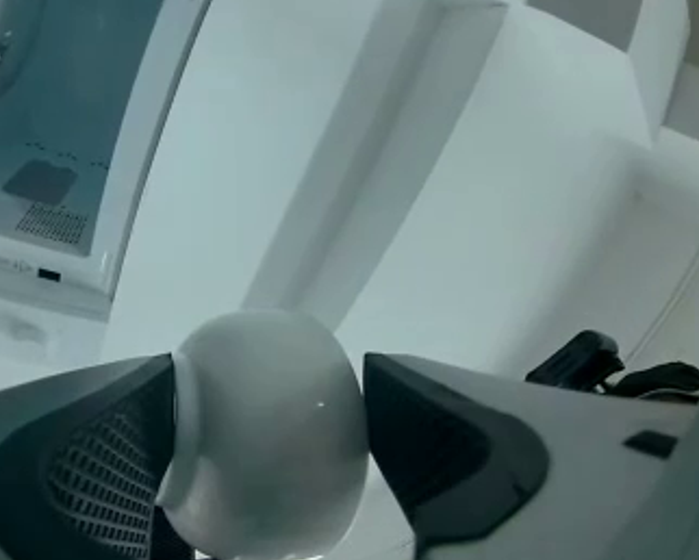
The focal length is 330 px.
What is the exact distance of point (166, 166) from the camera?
0.469 m

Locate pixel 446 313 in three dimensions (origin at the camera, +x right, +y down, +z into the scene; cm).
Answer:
(26.8, 9.7, 94.5)

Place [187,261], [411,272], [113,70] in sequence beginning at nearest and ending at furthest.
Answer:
[113,70] → [187,261] → [411,272]

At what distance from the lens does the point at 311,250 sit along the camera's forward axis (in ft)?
2.488

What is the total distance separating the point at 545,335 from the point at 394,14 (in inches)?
73.39

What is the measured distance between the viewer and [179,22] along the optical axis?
15.8 cm

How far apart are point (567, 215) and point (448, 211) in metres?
0.662

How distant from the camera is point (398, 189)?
62.7cm

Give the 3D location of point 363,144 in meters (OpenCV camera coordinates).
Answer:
(0.036, -0.277, 0.643)

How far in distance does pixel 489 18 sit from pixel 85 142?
0.717 metres

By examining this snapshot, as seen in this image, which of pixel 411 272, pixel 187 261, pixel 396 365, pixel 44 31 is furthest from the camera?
pixel 411 272

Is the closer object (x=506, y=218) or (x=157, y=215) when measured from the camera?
(x=157, y=215)

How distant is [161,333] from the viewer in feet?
2.308

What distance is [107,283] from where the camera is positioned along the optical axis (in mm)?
263

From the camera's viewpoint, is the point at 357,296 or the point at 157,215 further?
the point at 357,296

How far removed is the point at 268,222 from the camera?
65.1cm

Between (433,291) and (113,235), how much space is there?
2.356 ft

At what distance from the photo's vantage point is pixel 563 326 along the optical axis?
1764 mm

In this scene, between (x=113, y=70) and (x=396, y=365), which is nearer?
(x=396, y=365)

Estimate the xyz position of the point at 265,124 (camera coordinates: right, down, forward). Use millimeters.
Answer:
(-141, -270, 513)

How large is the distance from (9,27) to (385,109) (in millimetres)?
636

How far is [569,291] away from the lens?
1617 millimetres

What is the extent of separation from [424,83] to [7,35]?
26.73 inches
